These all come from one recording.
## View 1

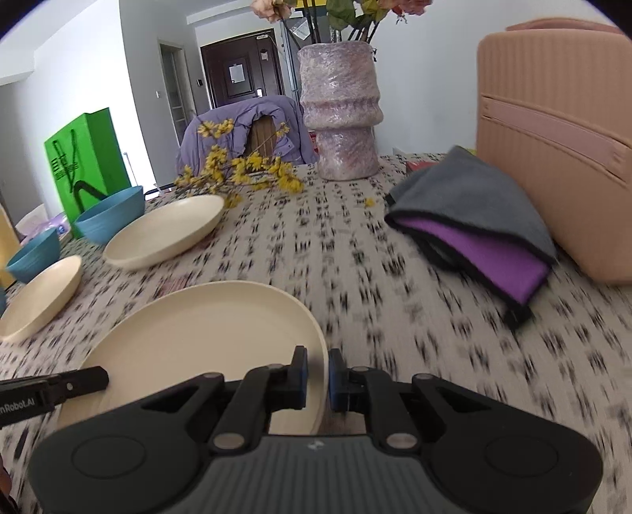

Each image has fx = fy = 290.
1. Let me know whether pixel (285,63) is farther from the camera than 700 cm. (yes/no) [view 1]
No.
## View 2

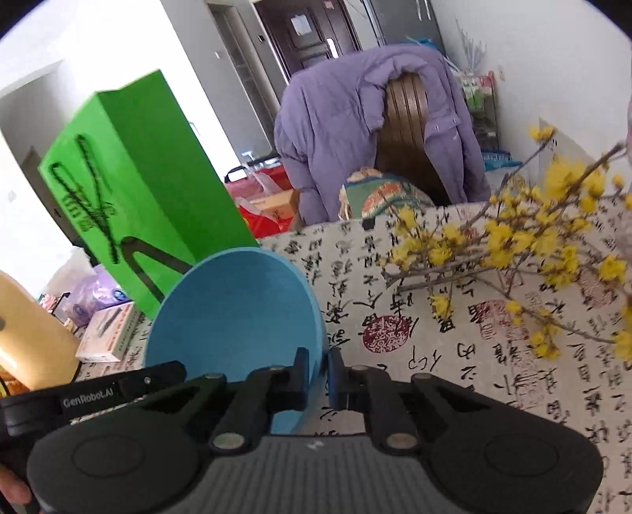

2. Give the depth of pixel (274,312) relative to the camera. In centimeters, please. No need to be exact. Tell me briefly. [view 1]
Pixel (274,312) has a depth from the camera of 19 cm.
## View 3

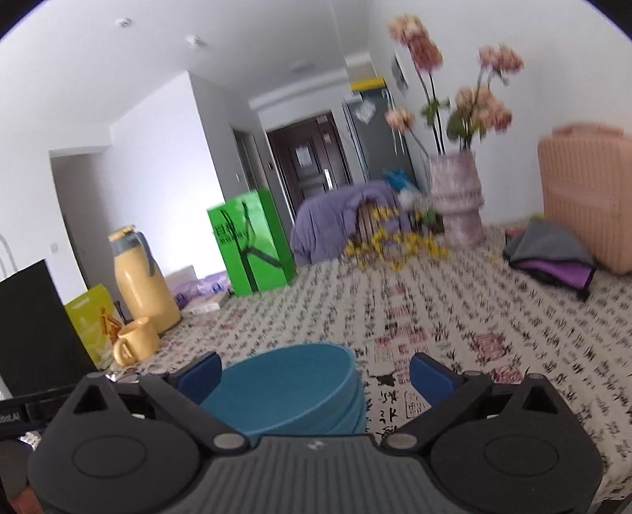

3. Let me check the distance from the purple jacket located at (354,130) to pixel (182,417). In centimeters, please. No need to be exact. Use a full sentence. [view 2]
As the crow flies, the purple jacket located at (354,130) to pixel (182,417) is 85 cm.
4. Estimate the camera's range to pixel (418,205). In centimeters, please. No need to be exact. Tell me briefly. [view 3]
The depth at pixel (418,205) is 210 cm.
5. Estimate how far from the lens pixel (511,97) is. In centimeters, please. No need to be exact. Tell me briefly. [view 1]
From the lens, pixel (511,97) is about 24 cm away.
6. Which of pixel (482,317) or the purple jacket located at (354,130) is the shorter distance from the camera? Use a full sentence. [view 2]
Of the two, pixel (482,317) and the purple jacket located at (354,130), the one nearest the camera is pixel (482,317).
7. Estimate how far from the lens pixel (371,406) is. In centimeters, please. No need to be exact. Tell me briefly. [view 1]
The range from the camera to pixel (371,406) is 7 cm.
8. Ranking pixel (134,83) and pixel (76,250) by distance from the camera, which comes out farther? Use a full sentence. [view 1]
Comparing pixel (134,83) with pixel (76,250), the object at greater depth is pixel (134,83).
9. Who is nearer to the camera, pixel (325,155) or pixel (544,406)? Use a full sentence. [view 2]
Measured from the camera, the closer of pixel (325,155) and pixel (544,406) is pixel (544,406).
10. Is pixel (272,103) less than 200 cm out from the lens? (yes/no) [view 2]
No.
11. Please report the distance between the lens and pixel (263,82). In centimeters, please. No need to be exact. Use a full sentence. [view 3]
Seen from the camera, pixel (263,82) lies at a depth of 361 cm.
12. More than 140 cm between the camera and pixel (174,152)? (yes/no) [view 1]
Yes.
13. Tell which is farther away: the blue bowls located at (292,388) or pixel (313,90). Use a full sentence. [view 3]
In terms of distance to the camera, between the blue bowls located at (292,388) and pixel (313,90) the larger belongs to pixel (313,90).
